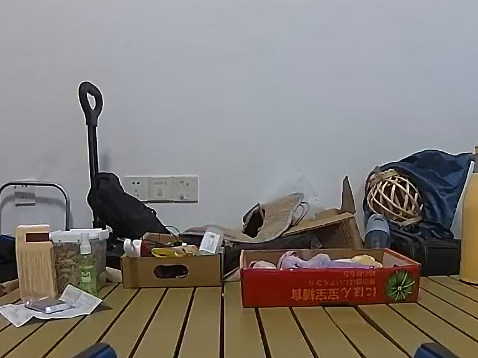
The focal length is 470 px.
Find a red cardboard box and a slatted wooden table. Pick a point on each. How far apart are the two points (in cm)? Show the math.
Red cardboard box: at (329, 285), depth ≈ 81.1 cm
Slatted wooden table: at (269, 334), depth ≈ 67.1 cm
Difference in the image plane ≈ 12.1 cm
Depth difference = 81.1 - 67.1 = 14.0 cm
Total distance = √(difference in the image plane² + depth difference²) = √(12.1² + 14.0²) = 18.5 cm
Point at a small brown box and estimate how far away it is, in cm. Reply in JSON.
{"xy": [171, 267], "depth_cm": 96.8}
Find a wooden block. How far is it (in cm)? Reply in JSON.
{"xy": [36, 262], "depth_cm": 82.8}
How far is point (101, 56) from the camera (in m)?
1.492
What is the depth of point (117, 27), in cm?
148.6
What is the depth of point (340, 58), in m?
1.570
